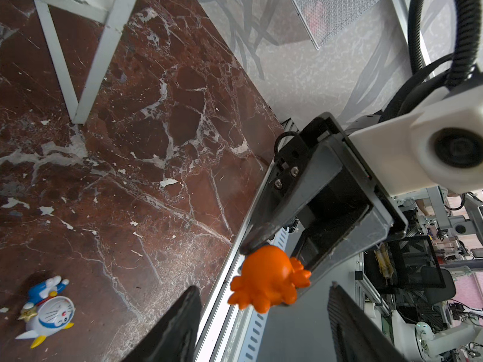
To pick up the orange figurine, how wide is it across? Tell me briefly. About 2.9 cm, judging by the image.
